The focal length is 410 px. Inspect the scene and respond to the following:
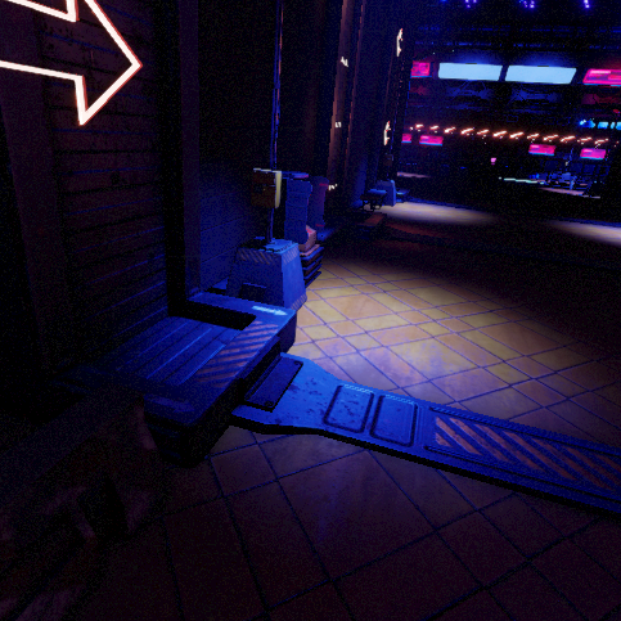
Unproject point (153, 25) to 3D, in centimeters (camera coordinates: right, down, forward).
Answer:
(-165, -301, 417)

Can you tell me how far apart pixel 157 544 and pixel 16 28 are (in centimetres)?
363

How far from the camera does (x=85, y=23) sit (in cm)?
343

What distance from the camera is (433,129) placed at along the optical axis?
4557 centimetres

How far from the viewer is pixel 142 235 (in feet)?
15.4

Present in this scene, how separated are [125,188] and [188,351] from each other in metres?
1.90

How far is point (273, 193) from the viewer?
563cm

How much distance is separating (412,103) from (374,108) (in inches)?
770

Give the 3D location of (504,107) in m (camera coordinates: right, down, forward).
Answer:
(15.36, -16.14, 31.86)

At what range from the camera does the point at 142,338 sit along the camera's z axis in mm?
4912

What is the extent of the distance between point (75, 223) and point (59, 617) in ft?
9.83

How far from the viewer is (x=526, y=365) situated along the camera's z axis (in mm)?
5523

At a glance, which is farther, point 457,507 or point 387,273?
point 387,273

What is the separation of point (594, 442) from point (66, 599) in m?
4.45

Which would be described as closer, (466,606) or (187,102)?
(466,606)

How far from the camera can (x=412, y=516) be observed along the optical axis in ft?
10.5

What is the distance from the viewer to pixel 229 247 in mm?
7251

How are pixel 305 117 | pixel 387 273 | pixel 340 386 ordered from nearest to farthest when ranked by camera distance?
1. pixel 340 386
2. pixel 387 273
3. pixel 305 117

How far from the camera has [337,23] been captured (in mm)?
9447

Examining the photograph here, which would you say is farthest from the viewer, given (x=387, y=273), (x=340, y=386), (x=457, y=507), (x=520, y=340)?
(x=387, y=273)

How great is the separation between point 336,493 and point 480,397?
2.26 metres

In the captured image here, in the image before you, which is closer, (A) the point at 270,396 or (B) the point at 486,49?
(A) the point at 270,396

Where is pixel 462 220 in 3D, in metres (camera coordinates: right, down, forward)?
(5.84, -3.50, 15.73)
